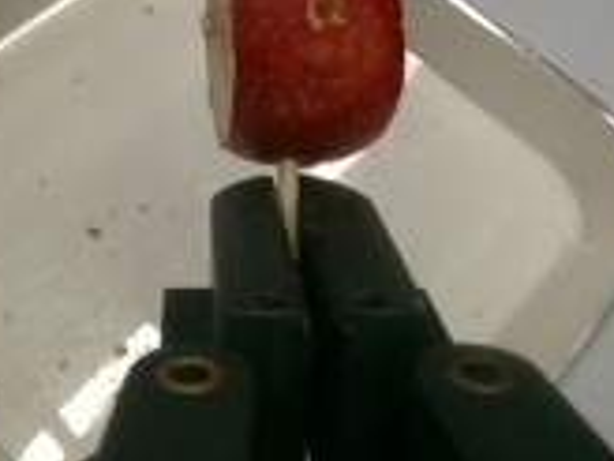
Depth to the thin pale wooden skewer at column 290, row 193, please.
Maybe 9.8 cm.
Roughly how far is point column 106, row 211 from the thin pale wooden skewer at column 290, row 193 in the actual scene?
They're about 8.6 cm apart.
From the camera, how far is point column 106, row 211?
I'd estimate 17.3 cm.
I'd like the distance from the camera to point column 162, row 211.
17.5 cm, roughly.
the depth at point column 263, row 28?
8.6 cm.
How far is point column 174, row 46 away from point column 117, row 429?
About 14.6 cm apart.
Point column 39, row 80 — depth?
Depth: 18.3 cm.
